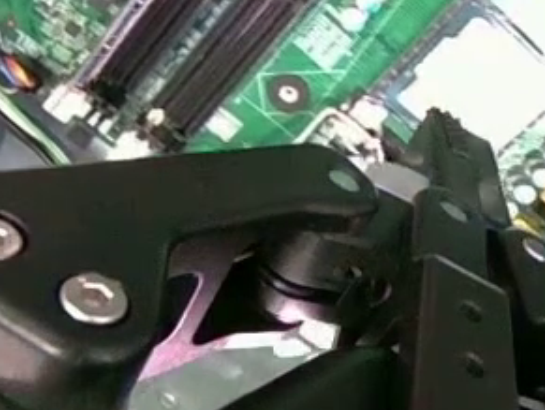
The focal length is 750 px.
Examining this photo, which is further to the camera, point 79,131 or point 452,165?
point 79,131

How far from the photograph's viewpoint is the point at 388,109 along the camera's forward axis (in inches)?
8.38

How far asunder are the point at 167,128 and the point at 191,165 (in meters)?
0.118

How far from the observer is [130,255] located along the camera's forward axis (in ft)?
0.277

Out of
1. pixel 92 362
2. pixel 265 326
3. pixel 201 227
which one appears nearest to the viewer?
pixel 92 362

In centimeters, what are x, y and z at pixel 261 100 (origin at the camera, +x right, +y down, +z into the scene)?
(-0.3, -3.1, 22.0)

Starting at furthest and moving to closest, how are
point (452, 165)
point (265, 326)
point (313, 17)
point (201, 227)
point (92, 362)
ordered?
point (313, 17) > point (452, 165) > point (265, 326) > point (201, 227) > point (92, 362)

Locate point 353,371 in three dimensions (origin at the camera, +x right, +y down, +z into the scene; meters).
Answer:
(0.009, 0.019, 0.085)

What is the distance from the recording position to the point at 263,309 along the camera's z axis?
0.116m

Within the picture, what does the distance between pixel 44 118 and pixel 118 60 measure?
1.48 inches

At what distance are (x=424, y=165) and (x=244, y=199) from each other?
0.186 ft

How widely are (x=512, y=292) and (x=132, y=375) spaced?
62 millimetres

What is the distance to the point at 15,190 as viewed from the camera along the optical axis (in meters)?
0.087

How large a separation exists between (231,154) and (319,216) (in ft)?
0.051

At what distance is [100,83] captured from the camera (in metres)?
0.212

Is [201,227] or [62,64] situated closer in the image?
[201,227]

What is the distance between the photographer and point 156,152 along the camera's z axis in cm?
21.9

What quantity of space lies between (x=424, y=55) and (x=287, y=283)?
110 millimetres

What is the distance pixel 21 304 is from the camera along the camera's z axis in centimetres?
7.3

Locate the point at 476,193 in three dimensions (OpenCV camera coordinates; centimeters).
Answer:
(3.9, -0.2, 14.0)

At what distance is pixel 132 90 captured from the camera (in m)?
0.217

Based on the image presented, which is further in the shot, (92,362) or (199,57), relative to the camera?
(199,57)

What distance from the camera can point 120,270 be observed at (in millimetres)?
82
